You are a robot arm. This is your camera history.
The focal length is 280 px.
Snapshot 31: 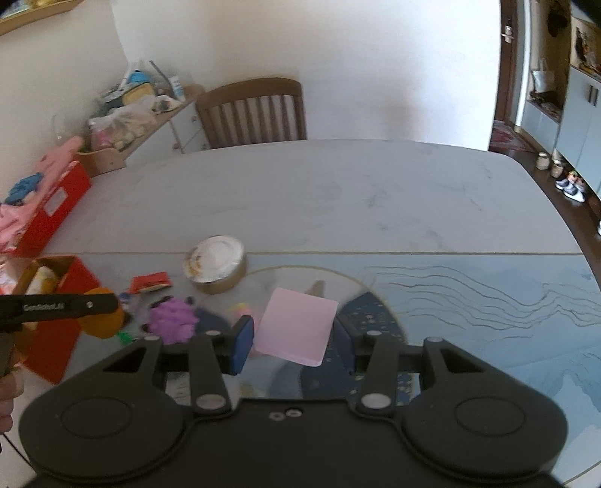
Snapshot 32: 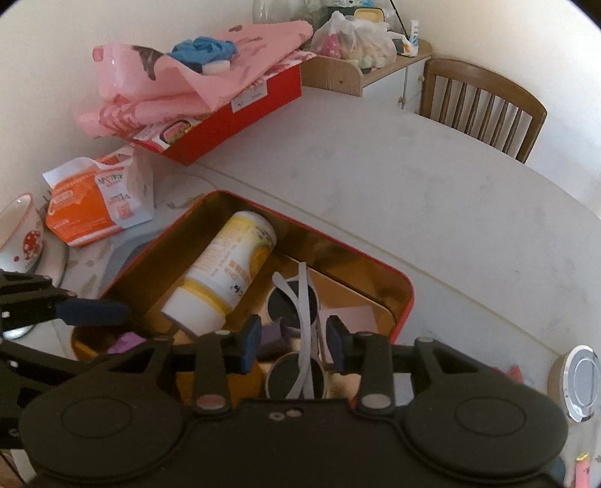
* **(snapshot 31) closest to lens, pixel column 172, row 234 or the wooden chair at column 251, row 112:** pixel column 172, row 234
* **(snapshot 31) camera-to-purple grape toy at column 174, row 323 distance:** 9.9 inches
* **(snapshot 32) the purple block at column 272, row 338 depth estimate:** 7.4 inches
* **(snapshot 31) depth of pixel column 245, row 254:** 13.8 inches
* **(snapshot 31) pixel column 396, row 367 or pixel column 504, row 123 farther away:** pixel column 504, row 123
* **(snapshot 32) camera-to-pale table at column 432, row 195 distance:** 11.7 inches
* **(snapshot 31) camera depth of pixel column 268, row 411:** 2.2 inches
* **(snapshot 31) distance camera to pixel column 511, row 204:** 13.3 inches
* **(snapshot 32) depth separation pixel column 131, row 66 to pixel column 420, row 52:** 16.8 inches
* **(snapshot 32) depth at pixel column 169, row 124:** 9.9 inches
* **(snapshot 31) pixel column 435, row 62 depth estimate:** 31.8 inches
